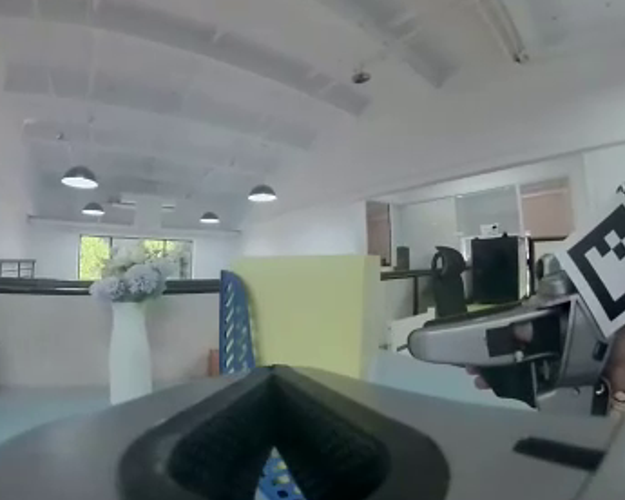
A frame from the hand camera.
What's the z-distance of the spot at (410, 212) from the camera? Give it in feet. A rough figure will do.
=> 18
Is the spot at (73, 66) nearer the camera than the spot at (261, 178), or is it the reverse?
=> spot at (73, 66)
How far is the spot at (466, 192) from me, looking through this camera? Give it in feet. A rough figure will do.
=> 16
